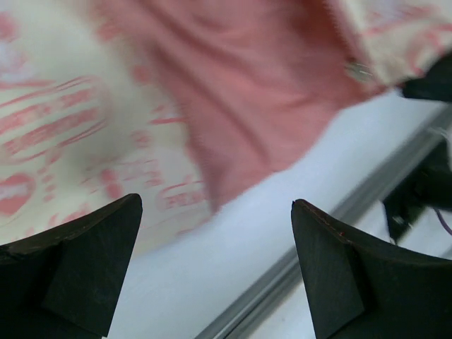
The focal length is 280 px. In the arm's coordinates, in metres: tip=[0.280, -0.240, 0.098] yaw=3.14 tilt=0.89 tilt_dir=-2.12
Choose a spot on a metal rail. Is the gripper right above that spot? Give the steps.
Metal rail: at (259, 300)
Going straight down, the gripper lands at: (160, 178)
Gap right in the image: about 0.113 m
Gap up in the image: about -0.152 m
Image right, in the arm's axes = (cos(yaw), sin(yaw)) = (cos(3.14), sin(3.14)) = (-1.000, 0.002)
Image up, in the arm's axes = (-sin(yaw), cos(yaw)) = (-0.002, -1.000)
Move = gap right * image right + gap up * image up = 0.113 * (-1.000, 0.002) + (-0.152) * (-0.002, -1.000) = (-0.113, 0.152) m
New position = tip + move = (0.280, -0.240) + (-0.113, 0.152) = (0.167, -0.088) m
Distance to move = sqrt((-0.113)^2 + 0.152^2) = 0.189 m
Lined up (within 0.02 m)? 0.189 >= 0.02, so no
